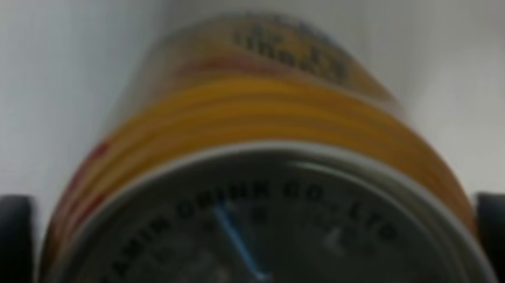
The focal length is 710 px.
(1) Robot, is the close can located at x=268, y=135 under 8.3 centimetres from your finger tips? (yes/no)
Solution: Yes.
